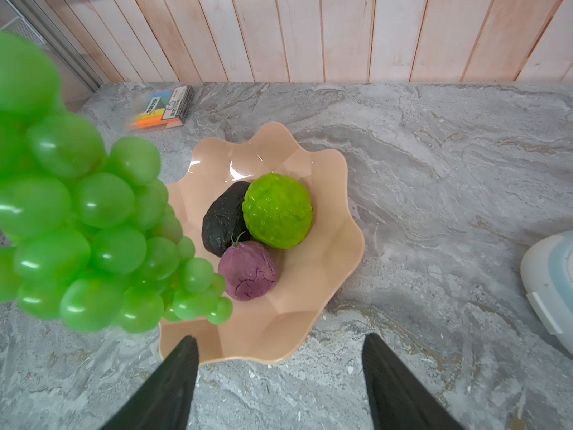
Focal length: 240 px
Distance of the purple ball near 248,275 from the lens? Tell me briefly.
Answer: About 9.0 inches.
Distance of the point at 503,35 from the lens? Tell me briefly.
Answer: About 12.3 inches.
Distance of the bumpy green ball near 277,210 from the lens? Tell me briefly.
Answer: About 9.2 inches.
Distance of the point at 58,49 from the lens? Tell me briefly.
Answer: About 21.9 inches.
Distance of the avocado near 223,219 from the lens? Tell me briefly.
Answer: About 10.5 inches.
Distance of the point at 367,203 from the lens? Tell me briefly.
Answer: About 11.7 inches.
Depth ordering question: the point at 424,272 in front of the point at 8,384 relative to the camera? (yes/no)
Answer: yes
